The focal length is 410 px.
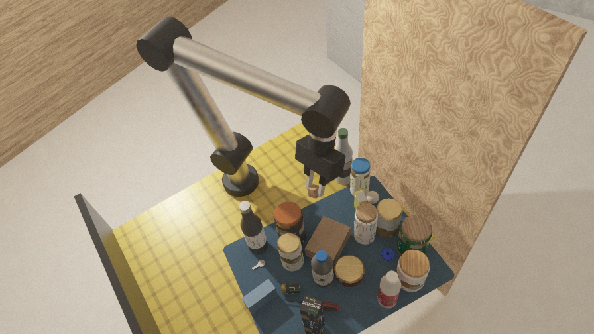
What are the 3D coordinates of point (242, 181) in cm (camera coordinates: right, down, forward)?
(-18.0, 5.0, 137.9)

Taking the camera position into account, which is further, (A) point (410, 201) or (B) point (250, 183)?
(A) point (410, 201)

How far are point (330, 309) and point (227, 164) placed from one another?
52.1cm

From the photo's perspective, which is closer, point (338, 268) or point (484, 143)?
point (338, 268)

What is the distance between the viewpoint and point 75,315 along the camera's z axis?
84.38 inches

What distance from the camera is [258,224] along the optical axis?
1.155 meters

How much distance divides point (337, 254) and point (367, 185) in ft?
0.807

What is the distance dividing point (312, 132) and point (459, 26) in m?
0.495

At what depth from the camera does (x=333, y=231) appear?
1234 mm

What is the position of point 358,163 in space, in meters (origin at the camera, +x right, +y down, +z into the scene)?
(0.189, -0.011, 1.262)

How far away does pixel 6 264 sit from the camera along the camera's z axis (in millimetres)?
2363

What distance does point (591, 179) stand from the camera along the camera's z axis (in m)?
2.370

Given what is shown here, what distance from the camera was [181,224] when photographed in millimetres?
1353

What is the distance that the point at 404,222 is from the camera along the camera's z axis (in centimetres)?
114.3

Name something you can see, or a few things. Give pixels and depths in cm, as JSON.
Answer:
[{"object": "gear", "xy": [388, 252], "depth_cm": 122.1}, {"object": "jar", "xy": [414, 234], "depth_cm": 111.8}, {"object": "bottle", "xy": [389, 289], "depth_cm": 103.9}]

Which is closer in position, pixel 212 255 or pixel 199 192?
pixel 212 255

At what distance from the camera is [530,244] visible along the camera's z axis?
85.05 inches

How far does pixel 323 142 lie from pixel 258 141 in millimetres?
1725
